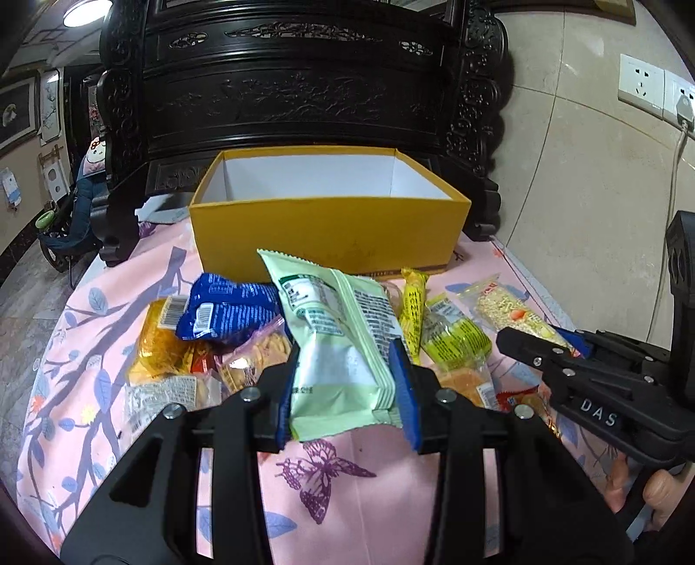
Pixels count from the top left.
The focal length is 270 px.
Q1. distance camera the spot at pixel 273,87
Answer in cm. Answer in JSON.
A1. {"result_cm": 37.9}

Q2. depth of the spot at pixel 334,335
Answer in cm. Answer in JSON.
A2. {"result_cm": 9.7}

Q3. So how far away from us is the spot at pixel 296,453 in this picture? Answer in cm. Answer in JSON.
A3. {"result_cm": 17.4}

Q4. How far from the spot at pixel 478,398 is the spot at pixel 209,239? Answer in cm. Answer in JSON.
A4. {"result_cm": 28.8}

